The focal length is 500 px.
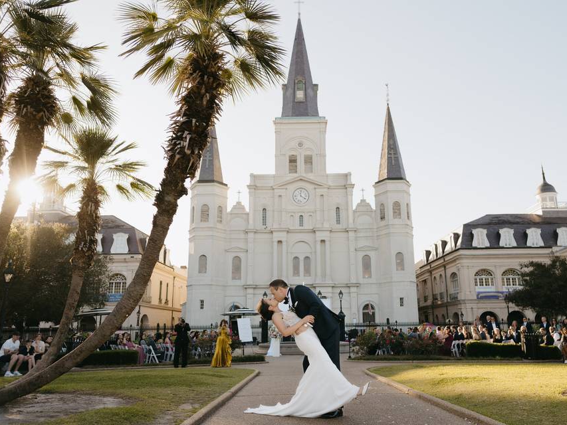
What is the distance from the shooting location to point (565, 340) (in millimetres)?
16518

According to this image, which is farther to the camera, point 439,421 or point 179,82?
point 179,82

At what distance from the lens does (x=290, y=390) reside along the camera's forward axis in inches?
407

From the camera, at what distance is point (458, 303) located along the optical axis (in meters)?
47.3

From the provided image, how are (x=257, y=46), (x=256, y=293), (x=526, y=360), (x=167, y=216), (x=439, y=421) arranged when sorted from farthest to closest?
(x=256, y=293) → (x=526, y=360) → (x=257, y=46) → (x=167, y=216) → (x=439, y=421)

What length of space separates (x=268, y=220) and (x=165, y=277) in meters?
14.9

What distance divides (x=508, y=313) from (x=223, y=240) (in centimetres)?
2670

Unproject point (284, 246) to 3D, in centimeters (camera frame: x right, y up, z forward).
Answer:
(14, -324, 4798)

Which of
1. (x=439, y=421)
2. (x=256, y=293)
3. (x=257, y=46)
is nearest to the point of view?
(x=439, y=421)

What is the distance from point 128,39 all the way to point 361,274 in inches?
1582

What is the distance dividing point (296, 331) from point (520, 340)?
49.2ft

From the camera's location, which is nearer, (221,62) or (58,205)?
(221,62)

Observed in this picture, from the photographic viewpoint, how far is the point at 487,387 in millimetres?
8818

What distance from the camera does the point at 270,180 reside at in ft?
166

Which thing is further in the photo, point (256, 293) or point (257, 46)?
point (256, 293)

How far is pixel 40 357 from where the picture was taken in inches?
673

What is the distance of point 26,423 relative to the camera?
6.49 meters

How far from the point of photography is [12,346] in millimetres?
16729

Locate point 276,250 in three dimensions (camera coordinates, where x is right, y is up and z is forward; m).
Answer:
(-0.63, -3.62, 47.91)

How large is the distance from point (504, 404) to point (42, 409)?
22.9 ft

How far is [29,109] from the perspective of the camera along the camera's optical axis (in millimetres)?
11009

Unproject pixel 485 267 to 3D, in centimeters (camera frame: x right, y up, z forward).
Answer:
(1973, -542, 4805)

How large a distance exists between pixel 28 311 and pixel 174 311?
1078 inches
